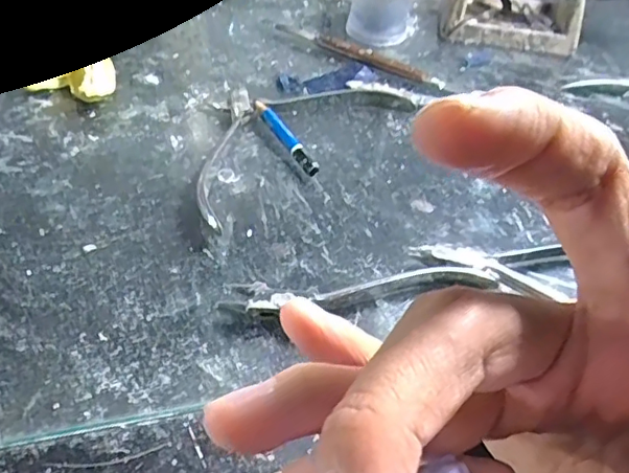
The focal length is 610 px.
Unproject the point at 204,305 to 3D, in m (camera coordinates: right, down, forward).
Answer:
(-0.048, 0.030, 0.266)

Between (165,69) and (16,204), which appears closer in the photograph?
(16,204)

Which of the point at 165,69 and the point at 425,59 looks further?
the point at 425,59

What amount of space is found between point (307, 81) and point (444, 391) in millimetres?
326

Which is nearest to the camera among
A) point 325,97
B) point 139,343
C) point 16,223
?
point 139,343

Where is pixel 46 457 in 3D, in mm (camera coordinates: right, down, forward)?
(-95, 79, 216)

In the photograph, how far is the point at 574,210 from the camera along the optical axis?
109 millimetres

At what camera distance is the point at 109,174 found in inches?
12.51

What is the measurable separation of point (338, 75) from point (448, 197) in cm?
12.6

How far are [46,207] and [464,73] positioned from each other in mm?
284

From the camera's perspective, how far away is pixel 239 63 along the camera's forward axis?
0.404 meters

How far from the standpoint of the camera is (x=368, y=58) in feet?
1.344

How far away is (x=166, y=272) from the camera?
0.276 meters

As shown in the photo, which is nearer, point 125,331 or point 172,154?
point 125,331

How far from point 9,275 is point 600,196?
245 millimetres

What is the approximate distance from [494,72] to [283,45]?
0.488ft

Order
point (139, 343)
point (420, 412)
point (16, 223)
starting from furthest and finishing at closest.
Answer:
point (16, 223) > point (139, 343) > point (420, 412)

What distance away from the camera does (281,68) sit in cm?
40.2

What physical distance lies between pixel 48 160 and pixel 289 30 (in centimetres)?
19.9

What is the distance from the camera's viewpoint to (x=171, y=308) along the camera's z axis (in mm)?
264

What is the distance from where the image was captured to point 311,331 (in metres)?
0.134

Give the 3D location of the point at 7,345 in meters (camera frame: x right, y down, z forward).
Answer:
(-0.123, 0.044, 0.243)

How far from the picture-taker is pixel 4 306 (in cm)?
25.6
